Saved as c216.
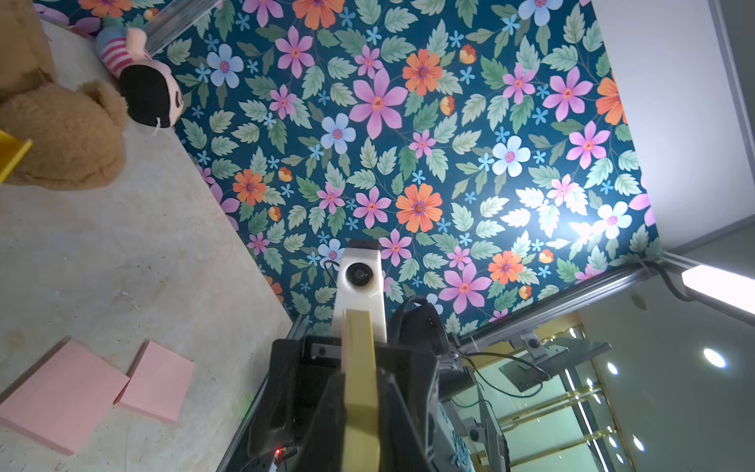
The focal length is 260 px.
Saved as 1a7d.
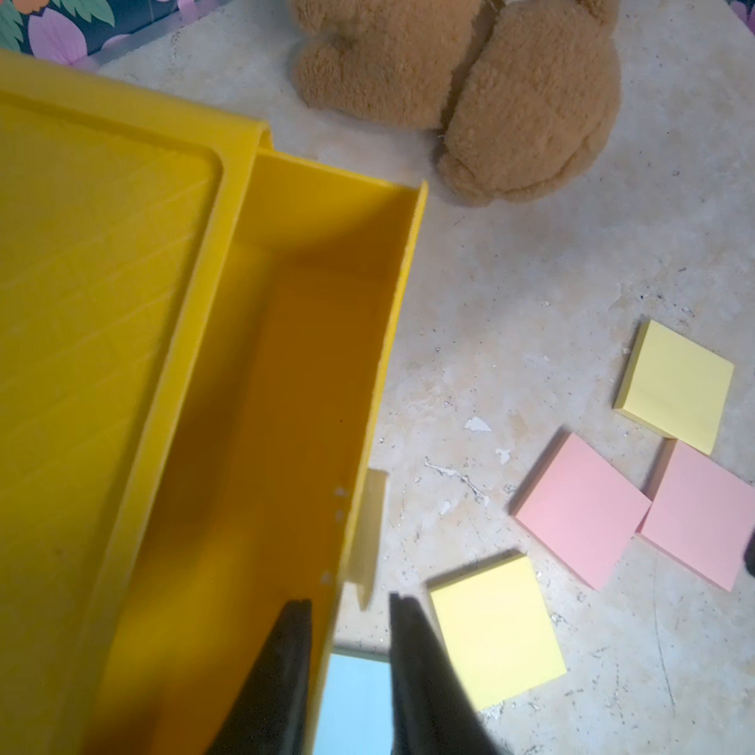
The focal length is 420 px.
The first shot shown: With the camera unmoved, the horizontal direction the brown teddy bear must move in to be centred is right.
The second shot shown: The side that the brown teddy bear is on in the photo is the right.
